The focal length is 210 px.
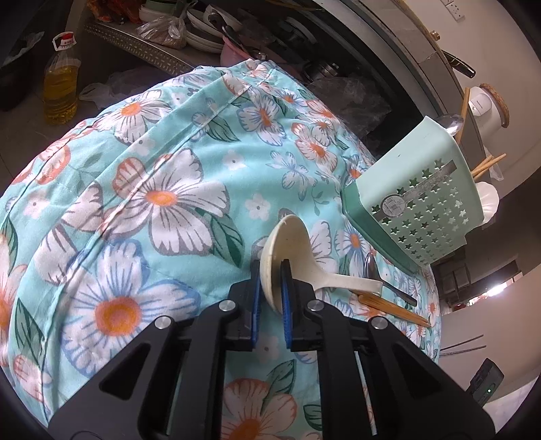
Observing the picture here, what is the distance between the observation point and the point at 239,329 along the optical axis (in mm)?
68

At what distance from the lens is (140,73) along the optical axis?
62.9cm

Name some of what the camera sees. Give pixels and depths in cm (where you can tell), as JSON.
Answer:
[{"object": "oil bottle", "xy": [61, 91]}, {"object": "caddy", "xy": [422, 206], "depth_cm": 17.3}, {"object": "cream plastic spoon", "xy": [294, 244], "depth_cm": 12.4}, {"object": "metal spoon", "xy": [382, 281]}, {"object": "floral cloth", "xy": [152, 202], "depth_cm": 9.6}]

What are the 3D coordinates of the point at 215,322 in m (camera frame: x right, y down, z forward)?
(-0.020, 0.039, 0.066)

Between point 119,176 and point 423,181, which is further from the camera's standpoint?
point 423,181

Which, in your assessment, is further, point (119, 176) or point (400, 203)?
point (400, 203)

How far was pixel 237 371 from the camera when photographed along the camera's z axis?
79mm

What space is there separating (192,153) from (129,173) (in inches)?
1.71

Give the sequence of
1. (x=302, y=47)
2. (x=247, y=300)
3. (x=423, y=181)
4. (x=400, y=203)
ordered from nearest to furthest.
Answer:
(x=247, y=300)
(x=423, y=181)
(x=400, y=203)
(x=302, y=47)

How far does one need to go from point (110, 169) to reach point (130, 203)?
2.6cm

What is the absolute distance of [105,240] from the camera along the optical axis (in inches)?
2.86

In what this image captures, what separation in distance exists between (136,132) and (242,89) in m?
0.105

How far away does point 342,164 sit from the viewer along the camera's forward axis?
24.2cm

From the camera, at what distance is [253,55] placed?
0.381 meters

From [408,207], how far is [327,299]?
0.128 meters

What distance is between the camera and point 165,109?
126 millimetres

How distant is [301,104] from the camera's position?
0.275 m

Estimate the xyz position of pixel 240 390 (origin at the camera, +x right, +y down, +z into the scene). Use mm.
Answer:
(-15, 86, 74)
